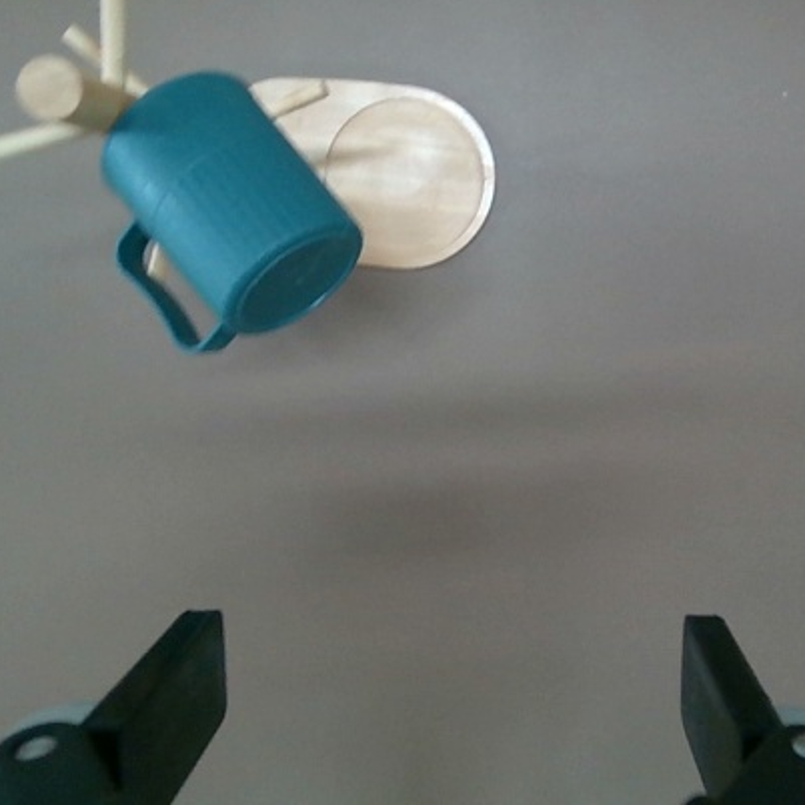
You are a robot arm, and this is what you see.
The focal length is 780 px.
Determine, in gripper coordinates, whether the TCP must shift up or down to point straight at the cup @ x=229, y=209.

Shift up.

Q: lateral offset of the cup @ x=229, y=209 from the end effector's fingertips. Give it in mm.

Probably 105 millimetres left.

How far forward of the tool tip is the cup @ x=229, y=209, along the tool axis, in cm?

16.7 centimetres in the pointing direction.

